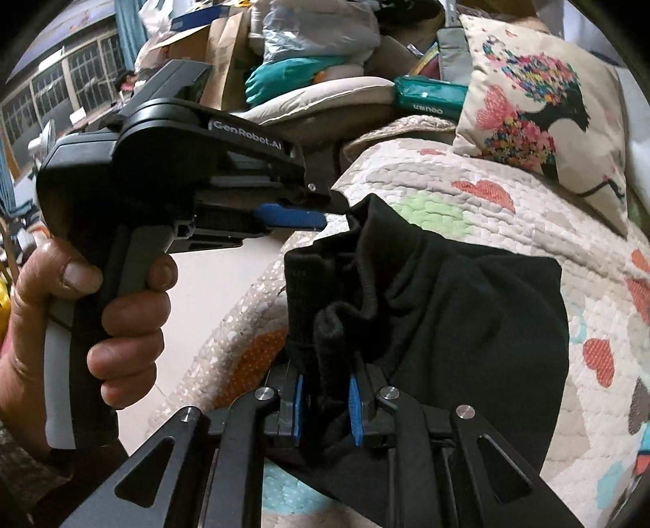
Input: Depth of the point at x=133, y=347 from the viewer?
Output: Around 75 millimeters.
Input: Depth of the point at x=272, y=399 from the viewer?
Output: Around 76 millimeters.
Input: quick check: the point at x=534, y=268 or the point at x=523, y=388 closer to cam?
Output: The point at x=523, y=388.
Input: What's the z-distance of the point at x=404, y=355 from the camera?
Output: Around 120 millimeters.
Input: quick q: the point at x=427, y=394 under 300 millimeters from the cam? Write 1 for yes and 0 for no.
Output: 1
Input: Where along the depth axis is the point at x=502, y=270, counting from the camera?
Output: Around 146 millimeters.
